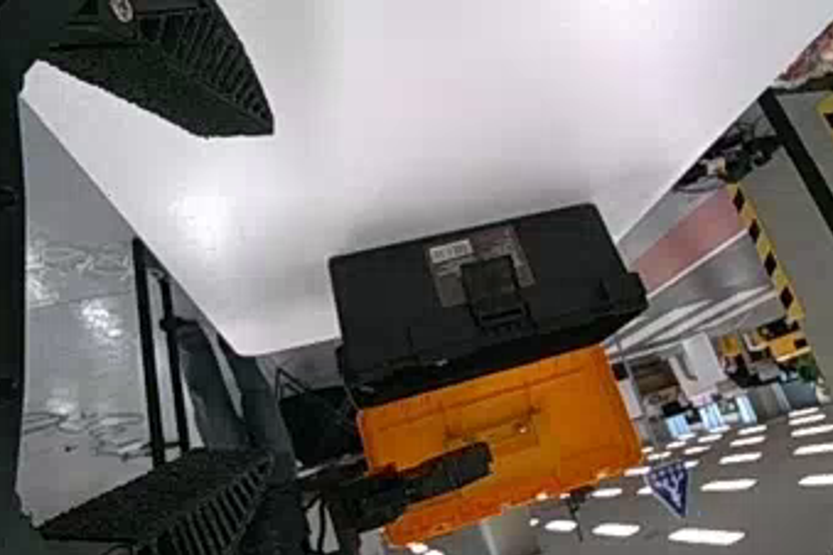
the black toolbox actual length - 12.9 inches
